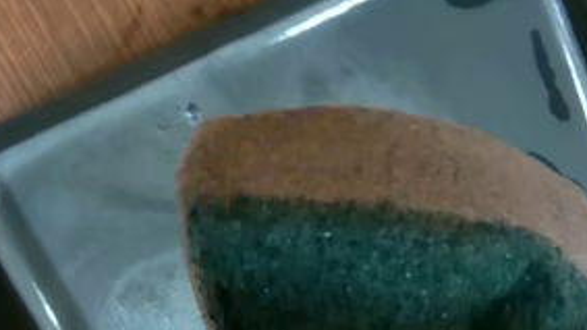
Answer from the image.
[request] Any idea how far the surface at (297, 258) is from the surface at (36, 268)?
[A] 6 inches
[B] 9 inches
[reply] [B]
[request] The surface at (297, 258) is how far from the camera?
[A] 3 inches
[B] 2 inches
[reply] [A]
[request] What is the direct line distance between the surface at (334, 221) and the surface at (135, 306)?
[A] 6 inches
[B] 9 inches
[reply] [B]
[request] Distance from camera to the surface at (337, 272): does it exceed 6 inches?
[A] No
[B] Yes
[reply] [A]
[request] Please identify which of the surface at (334, 221) and the surface at (63, 187) is nearest the camera.
[A] the surface at (63, 187)
[B] the surface at (334, 221)
[reply] [B]
[request] What's the as-the-crow-flies distance from the surface at (218, 254) to the surface at (63, 187)?
[A] 19 inches
[B] 4 inches
[C] 9 inches
[D] 2 inches
[reply] [C]
[request] What's the distance from my viewpoint to the surface at (135, 306)?
[A] 19 inches
[B] 11 inches
[C] 7 inches
[D] 4 inches
[reply] [B]
[request] Ranking the surface at (218, 254) and the surface at (36, 268) by distance from the camera, which comes out farther?
[A] the surface at (218, 254)
[B] the surface at (36, 268)
[reply] [B]
